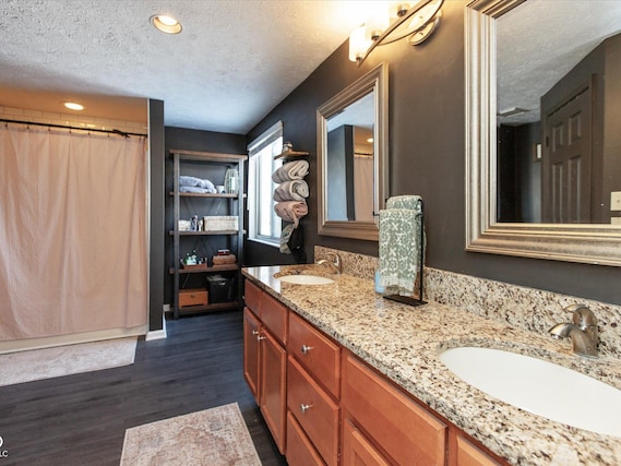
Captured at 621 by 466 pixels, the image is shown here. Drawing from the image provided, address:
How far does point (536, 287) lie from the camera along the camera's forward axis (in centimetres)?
93

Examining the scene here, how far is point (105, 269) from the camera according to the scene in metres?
2.94

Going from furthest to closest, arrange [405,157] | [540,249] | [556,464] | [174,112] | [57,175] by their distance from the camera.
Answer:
[174,112] → [57,175] → [405,157] → [540,249] → [556,464]

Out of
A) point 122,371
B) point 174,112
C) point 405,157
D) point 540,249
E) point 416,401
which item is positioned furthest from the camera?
point 174,112

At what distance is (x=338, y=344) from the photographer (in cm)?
94

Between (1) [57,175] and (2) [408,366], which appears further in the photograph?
(1) [57,175]

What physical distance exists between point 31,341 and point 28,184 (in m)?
1.37

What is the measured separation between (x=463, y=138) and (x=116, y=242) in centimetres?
307

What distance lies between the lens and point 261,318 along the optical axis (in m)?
1.63

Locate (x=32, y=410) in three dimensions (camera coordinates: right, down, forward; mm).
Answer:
(-1656, 1059, 1827)

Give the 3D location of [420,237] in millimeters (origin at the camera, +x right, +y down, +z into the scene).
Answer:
(434, 17, 1234)

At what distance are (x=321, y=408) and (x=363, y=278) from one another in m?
0.81

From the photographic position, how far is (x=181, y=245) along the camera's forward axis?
3.87m

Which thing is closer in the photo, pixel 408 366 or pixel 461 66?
pixel 408 366

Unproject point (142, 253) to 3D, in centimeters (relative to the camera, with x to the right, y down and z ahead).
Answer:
(-167, 21, 306)

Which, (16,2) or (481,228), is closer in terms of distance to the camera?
(481,228)

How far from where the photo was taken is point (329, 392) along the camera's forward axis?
996 mm

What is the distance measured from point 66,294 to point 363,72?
3091 millimetres

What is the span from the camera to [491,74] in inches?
41.3

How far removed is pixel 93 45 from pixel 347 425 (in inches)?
101

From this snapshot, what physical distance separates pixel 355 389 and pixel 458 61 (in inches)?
46.8

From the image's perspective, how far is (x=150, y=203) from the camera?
294cm

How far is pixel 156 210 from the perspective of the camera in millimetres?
2963
